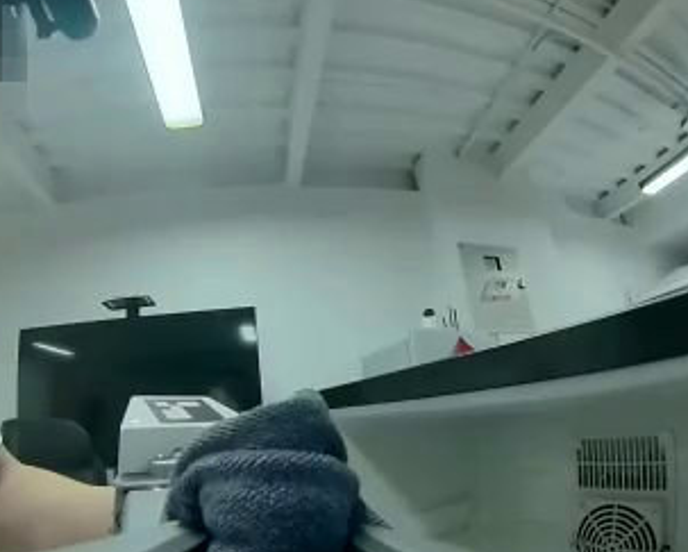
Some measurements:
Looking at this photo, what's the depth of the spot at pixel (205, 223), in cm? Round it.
214 centimetres.
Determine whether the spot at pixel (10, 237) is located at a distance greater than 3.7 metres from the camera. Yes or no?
No.
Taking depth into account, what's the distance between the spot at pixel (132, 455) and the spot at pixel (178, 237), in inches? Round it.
84 inches.
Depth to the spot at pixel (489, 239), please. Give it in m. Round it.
2.37 metres.
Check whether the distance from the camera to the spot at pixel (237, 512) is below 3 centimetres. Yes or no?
No.
